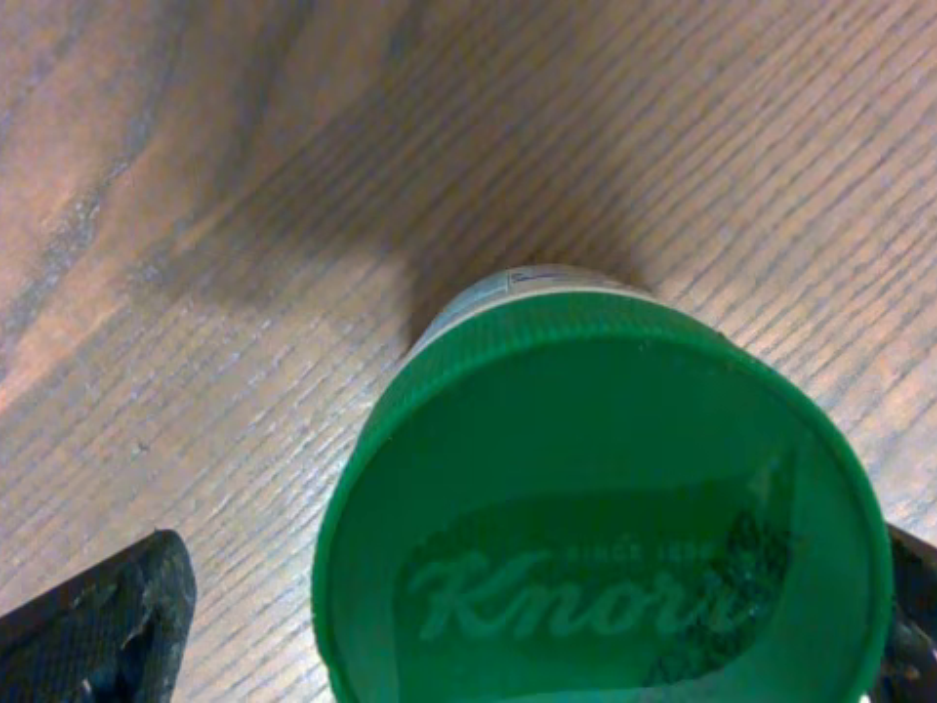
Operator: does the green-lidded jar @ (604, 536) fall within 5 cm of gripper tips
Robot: yes
